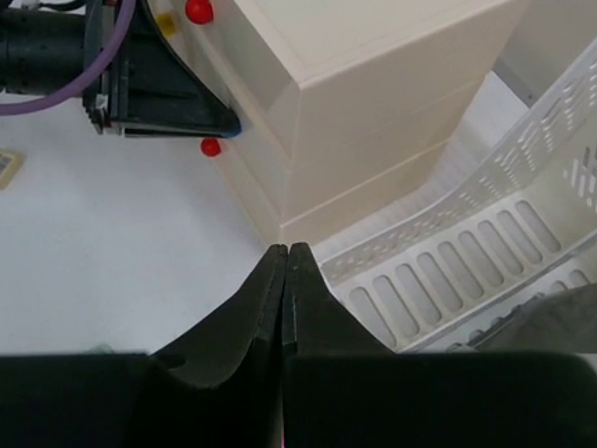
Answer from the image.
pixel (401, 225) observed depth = 41 centimeters
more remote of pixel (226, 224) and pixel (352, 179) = pixel (226, 224)
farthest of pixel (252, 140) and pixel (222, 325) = pixel (252, 140)
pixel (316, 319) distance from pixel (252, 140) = 29 centimeters
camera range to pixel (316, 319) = 9 centimeters
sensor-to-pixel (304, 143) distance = 32 centimeters
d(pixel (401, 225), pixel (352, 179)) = 5 centimeters
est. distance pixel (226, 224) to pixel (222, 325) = 41 centimeters
